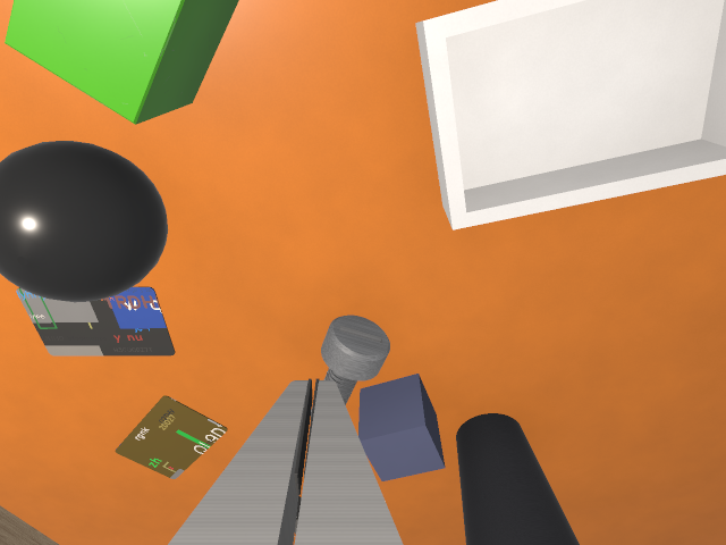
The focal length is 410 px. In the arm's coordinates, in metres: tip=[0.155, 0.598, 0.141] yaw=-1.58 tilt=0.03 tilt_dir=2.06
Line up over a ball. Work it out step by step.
Ball: at (77, 221)
Where the gripper would land: (346, 195)
Error right in the image: about -0.100 m
Error up in the image: about 0.009 m, after correcting for the viewing angle (in raw pixels, the point is below the landing spot)
Image right, in the arm's axes = (cos(yaw), sin(yaw)) = (cos(-1.58), sin(-1.58)) = (-0.009, -1.000)
Image up, in the arm's axes = (-sin(yaw), cos(yaw)) = (1.000, -0.009)
Move = error right * image right + error up * image up = -0.100 * (-0.009, -1.000) + 0.009 * (1.000, -0.009) = (0.010, 0.100) m
Target = tip + move = (0.155, 0.598) + (0.010, 0.100) = (0.165, 0.698) m
Distance to move = sqrt(0.010^2 + 0.100^2) = 0.100 m
Lined up before the move (within 0.02 m)? 0.100 >= 0.02, so no
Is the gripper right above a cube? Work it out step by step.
Cube: at (399, 428)
Where the gripper would land: (346, 195)
Error right in the image: about 0.034 m
Error up in the image: about -0.131 m
Image right, in the arm's axes = (cos(yaw), sin(yaw)) = (cos(-1.58), sin(-1.58)) = (-0.009, -1.000)
Image up, in the arm's axes = (-sin(yaw), cos(yaw)) = (1.000, -0.009)
Move = error right * image right + error up * image up = 0.034 * (-0.009, -1.000) + (-0.131) * (1.000, -0.009) = (-0.131, -0.033) m
Target = tip + move = (0.155, 0.598) + (-0.131, -0.033) = (0.024, 0.565) m
Distance to move = sqrt((-0.131)^2 + (-0.033)^2) = 0.135 m
Lined up (within 0.02 m)? 0.135 >= 0.02, so no
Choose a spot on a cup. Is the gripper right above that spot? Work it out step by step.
Cup: at (506, 487)
Where the gripper would land: (346, 195)
Error right in the image: about 0.097 m
Error up in the image: about -0.158 m
Image right, in the arm's axes = (cos(yaw), sin(yaw)) = (cos(-1.58), sin(-1.58)) = (-0.009, -1.000)
Image up, in the arm's axes = (-sin(yaw), cos(yaw)) = (1.000, -0.009)
Move = error right * image right + error up * image up = 0.097 * (-0.009, -1.000) + (-0.158) * (1.000, -0.009) = (-0.159, -0.096) m
Target = tip + move = (0.155, 0.598) + (-0.159, -0.096) = (-0.004, 0.502) m
Distance to move = sqrt((-0.159)^2 + (-0.096)^2) = 0.186 m
Lined up (within 0.02 m)? 0.186 >= 0.02, so no
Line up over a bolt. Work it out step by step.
Bolt: at (353, 352)
Where the gripper would land: (346, 195)
Error right in the image: about 0.006 m
Error up in the image: about -0.077 m
Image right, in the arm's axes = (cos(yaw), sin(yaw)) = (cos(-1.58), sin(-1.58)) = (-0.009, -1.000)
Image up, in the arm's axes = (-sin(yaw), cos(yaw)) = (1.000, -0.009)
Move = error right * image right + error up * image up = 0.006 * (-0.009, -1.000) + (-0.077) * (1.000, -0.009) = (-0.077, -0.005) m
Target = tip + move = (0.155, 0.598) + (-0.077, -0.005) = (0.078, 0.593) m
Distance to move = sqrt((-0.077)^2 + (-0.005)^2) = 0.077 m
Lined up before the move (within 0.02 m)? 0.077 >= 0.02, so no
